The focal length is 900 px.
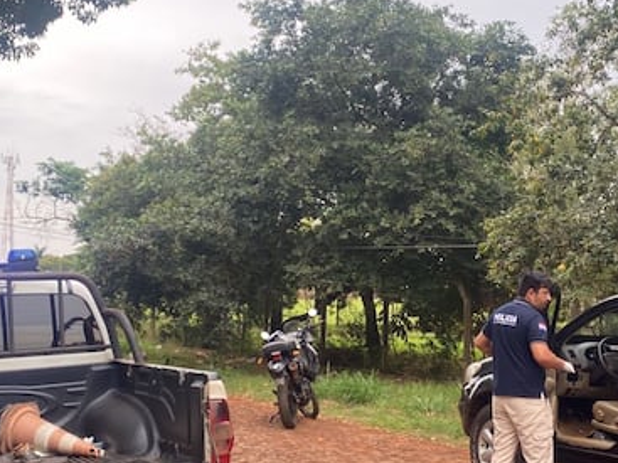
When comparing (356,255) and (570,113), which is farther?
(356,255)

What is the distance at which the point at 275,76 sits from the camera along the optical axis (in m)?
18.6

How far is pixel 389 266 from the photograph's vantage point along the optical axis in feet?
60.5

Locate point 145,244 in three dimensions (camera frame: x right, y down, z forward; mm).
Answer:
(-3406, 297, 19489)

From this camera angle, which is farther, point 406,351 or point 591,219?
point 406,351

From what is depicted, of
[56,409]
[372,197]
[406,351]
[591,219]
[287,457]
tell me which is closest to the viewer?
[56,409]

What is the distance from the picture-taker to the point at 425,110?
1826 centimetres

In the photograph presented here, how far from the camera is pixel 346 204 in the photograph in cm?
1758

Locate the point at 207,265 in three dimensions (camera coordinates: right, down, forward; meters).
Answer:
(-2.12, 0.72, 19.47)

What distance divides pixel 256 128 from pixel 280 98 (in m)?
0.90

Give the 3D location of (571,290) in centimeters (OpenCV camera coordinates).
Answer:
(382, 85, 1279)

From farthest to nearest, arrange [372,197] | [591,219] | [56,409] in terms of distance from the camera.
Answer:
[372,197], [591,219], [56,409]

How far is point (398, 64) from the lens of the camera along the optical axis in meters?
18.1

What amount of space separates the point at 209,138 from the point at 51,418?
17620 mm

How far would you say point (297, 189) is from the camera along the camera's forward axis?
17954 mm

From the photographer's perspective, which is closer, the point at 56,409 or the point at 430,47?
the point at 56,409

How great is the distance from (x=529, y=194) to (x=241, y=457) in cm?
645

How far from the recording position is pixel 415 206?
16.8m

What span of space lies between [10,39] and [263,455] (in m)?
8.75

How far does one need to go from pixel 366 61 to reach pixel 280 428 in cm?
946

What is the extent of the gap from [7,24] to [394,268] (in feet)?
27.7

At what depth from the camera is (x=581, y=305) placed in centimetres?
1498

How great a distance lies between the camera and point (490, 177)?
1706 centimetres
